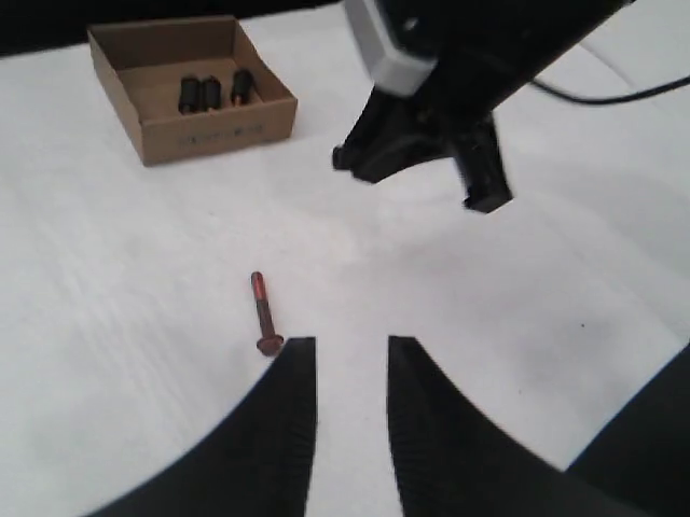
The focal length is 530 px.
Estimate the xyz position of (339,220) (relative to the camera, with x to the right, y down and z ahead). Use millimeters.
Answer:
(-6, -15, 502)

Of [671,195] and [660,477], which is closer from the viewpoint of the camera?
[660,477]

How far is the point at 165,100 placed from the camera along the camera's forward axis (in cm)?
54.2

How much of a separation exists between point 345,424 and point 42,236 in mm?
271

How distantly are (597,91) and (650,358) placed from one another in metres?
0.425

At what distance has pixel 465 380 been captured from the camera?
42.7 centimetres

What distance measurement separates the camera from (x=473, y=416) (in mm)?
83

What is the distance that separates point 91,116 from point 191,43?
0.139 m

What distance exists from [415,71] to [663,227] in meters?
0.494

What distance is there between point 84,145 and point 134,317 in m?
0.183

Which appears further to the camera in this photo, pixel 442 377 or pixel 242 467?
pixel 442 377

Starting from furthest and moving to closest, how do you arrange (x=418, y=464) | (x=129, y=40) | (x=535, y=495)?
(x=129, y=40) > (x=418, y=464) > (x=535, y=495)

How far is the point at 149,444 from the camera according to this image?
1.121 ft

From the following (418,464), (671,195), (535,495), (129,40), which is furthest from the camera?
(671,195)

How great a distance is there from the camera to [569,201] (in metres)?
0.600

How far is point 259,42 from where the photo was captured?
0.649 m

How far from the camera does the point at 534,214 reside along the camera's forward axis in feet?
1.876

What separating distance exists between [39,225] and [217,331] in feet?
0.538

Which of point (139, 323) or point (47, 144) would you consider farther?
point (47, 144)

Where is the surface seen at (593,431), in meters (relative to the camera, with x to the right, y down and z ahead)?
(0.196, 0.155, 0.425)

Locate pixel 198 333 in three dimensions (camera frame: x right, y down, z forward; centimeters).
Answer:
(-10.9, 7.3, 39.7)

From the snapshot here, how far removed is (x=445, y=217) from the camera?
540 millimetres

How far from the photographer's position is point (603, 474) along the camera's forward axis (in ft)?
1.321
